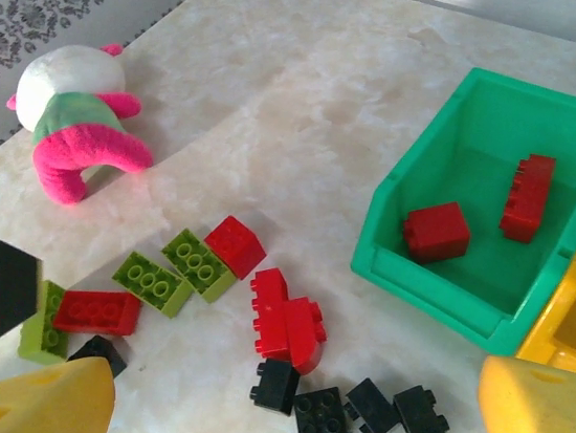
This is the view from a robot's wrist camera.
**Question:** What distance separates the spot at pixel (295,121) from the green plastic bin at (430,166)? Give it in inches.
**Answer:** 6.8

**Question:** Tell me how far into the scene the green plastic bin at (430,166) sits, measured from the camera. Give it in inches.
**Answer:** 12.5

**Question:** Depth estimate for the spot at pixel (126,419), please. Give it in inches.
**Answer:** 12.3

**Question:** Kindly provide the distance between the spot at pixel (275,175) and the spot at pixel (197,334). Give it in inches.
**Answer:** 6.6

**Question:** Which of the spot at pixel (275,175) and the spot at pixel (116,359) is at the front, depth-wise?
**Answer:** spot at pixel (116,359)

